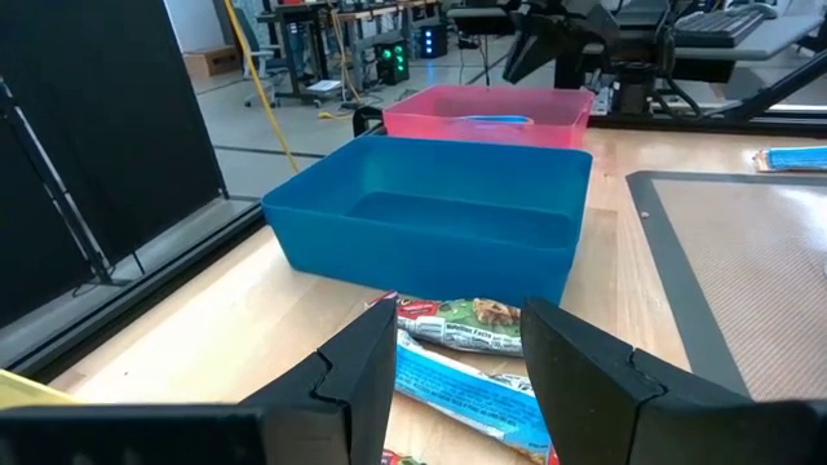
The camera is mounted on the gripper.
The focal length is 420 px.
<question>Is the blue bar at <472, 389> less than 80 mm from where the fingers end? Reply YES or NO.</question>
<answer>NO.</answer>
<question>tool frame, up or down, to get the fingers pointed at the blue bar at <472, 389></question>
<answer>Down.</answer>
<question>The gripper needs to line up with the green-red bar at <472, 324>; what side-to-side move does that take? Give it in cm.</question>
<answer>2.6 cm right.</answer>
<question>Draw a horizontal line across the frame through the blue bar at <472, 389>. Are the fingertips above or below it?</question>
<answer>Above.</answer>
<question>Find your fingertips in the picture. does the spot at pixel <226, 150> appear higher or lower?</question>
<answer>Higher.</answer>
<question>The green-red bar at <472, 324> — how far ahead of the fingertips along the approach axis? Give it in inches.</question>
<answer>Approx. 5.7 in.</answer>
